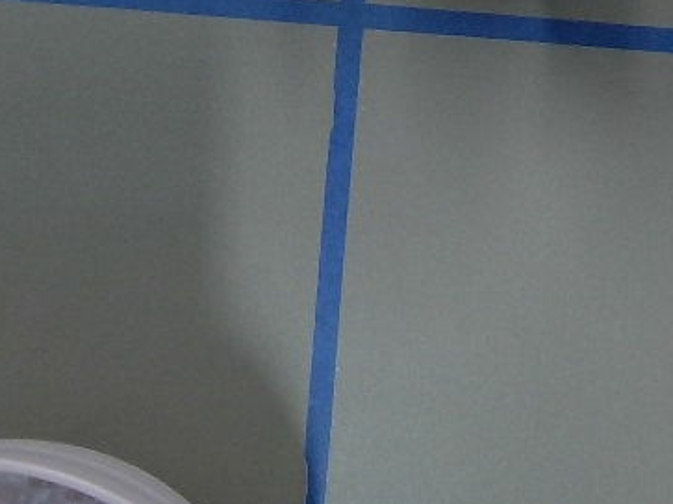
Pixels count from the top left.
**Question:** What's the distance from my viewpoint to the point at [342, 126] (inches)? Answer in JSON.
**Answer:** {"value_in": 13.6}

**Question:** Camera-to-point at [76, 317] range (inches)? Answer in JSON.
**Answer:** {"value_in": 14.0}

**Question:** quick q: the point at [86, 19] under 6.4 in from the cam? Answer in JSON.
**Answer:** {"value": false}

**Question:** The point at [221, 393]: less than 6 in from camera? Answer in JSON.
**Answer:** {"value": false}

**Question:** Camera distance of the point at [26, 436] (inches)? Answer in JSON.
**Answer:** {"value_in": 14.3}

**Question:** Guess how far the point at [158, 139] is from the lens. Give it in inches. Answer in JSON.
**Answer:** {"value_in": 13.6}

